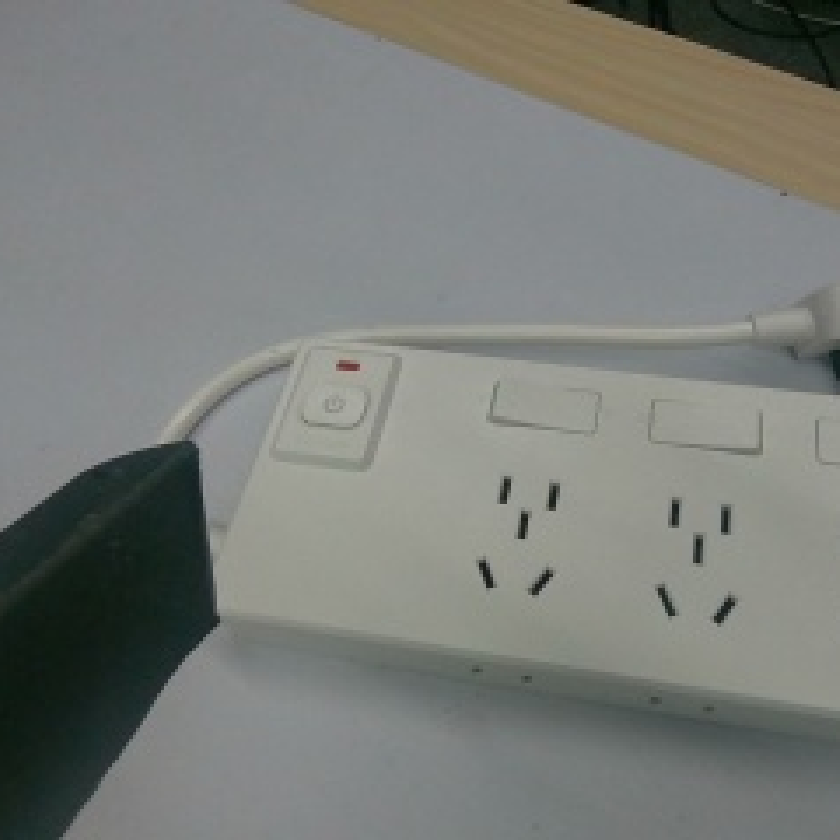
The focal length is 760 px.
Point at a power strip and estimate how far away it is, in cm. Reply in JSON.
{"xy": [635, 540], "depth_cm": 19.0}
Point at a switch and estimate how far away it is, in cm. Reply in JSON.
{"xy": [701, 428], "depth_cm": 20.5}
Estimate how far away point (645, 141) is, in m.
0.30
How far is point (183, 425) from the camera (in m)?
0.24
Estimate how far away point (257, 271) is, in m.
0.28
